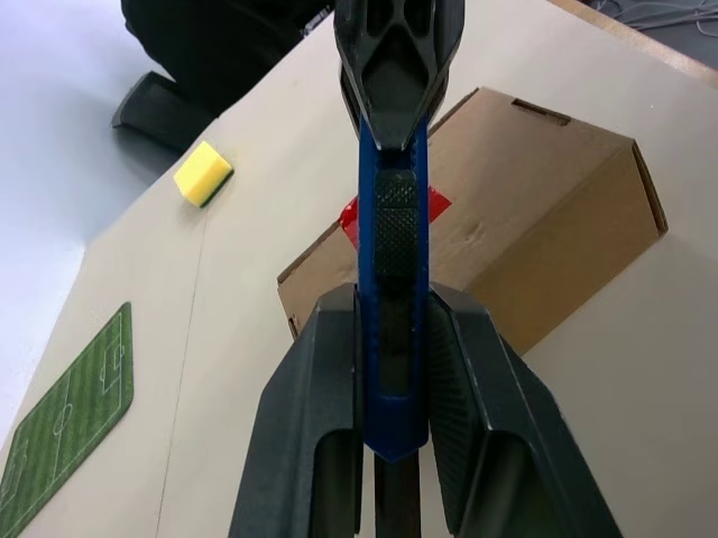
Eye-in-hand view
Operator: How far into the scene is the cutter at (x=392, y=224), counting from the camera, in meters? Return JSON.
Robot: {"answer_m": 0.084}
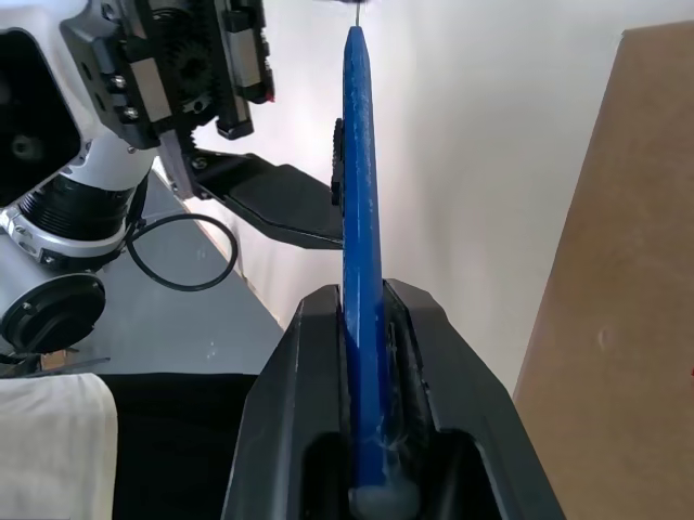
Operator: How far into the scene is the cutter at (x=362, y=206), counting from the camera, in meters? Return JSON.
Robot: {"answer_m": 0.088}
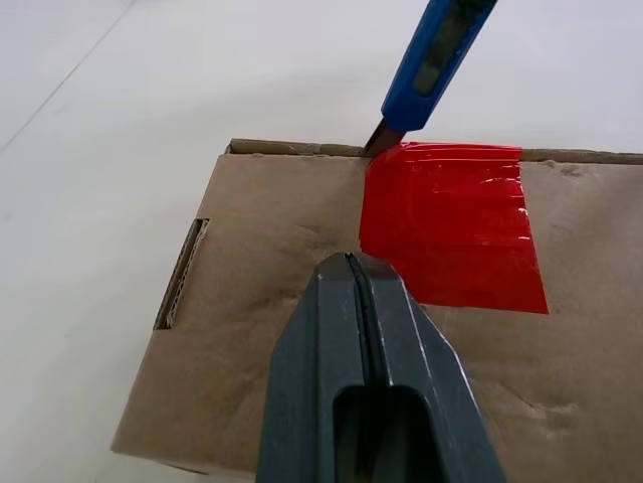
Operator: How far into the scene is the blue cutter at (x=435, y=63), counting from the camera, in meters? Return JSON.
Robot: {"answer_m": 0.100}
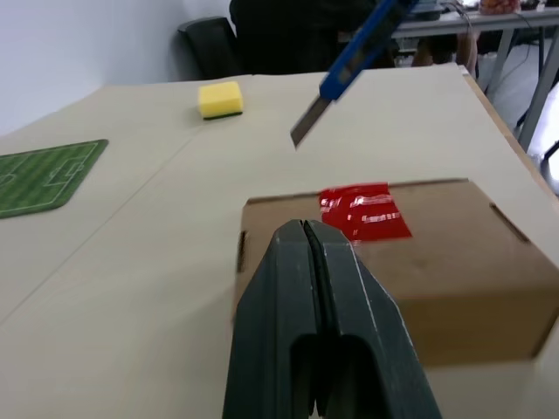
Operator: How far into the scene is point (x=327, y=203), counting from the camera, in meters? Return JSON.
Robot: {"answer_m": 0.201}
